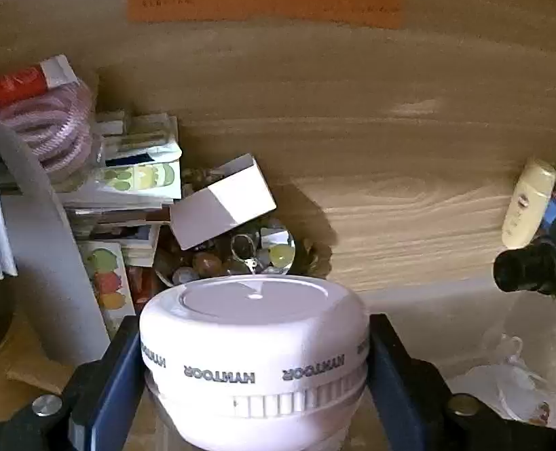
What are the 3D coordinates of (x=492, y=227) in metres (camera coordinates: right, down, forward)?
(0.245, 0.003, 0.433)

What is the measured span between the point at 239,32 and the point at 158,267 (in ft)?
0.580

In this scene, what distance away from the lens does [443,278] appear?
37.3cm

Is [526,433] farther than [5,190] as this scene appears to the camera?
No

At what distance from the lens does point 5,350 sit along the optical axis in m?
0.162

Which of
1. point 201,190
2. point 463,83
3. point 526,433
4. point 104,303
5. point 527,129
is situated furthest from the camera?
point 527,129

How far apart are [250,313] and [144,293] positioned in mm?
191

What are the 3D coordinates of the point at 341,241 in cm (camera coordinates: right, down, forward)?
(6.1, 1.6, 39.9)

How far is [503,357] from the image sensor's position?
0.224 m

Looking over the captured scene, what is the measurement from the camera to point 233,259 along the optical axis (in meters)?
0.286

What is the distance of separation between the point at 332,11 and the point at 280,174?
0.461ft

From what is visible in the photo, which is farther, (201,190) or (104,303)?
(201,190)

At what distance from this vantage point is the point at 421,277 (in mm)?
373

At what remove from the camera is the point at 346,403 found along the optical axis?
0.296ft

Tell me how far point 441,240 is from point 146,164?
0.313m

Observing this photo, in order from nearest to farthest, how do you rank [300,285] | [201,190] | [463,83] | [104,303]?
[300,285] → [104,303] → [201,190] → [463,83]

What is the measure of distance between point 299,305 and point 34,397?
0.177 metres

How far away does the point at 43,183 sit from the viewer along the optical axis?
167mm

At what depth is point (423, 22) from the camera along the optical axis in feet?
0.957

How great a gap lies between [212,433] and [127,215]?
6.48 inches

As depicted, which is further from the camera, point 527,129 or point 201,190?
point 527,129

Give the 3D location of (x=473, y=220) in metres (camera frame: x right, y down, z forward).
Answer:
(0.214, -0.005, 0.423)

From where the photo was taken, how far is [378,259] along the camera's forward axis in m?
0.391
